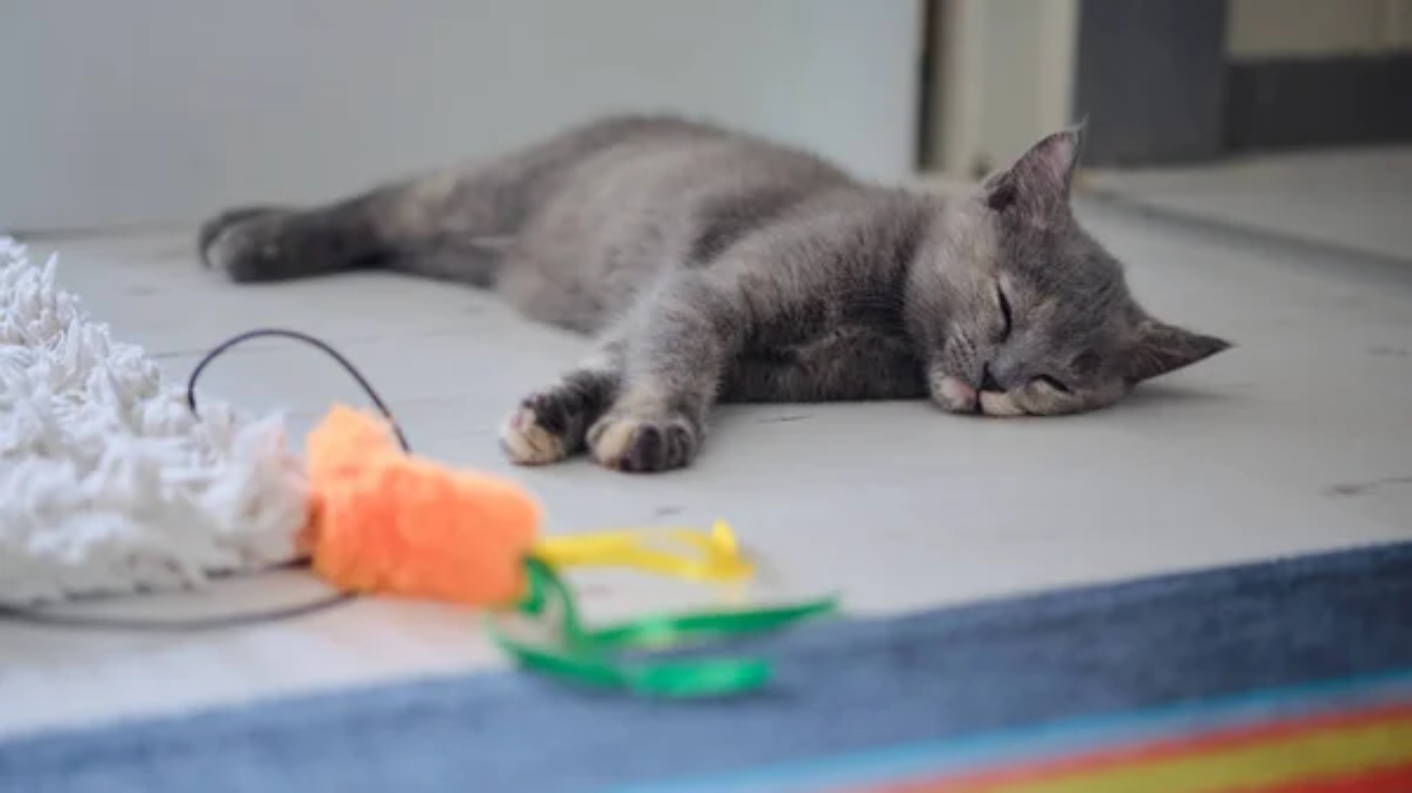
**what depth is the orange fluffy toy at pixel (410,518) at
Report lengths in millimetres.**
Approximately 765 millimetres.

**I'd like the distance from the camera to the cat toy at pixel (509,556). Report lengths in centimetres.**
It's roughly 76.3 centimetres from the lens.

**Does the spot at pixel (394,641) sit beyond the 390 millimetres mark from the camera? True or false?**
True.

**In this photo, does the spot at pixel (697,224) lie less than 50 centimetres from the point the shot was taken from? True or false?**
False.

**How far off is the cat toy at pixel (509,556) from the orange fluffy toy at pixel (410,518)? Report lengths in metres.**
Straight line: 0.033 metres.

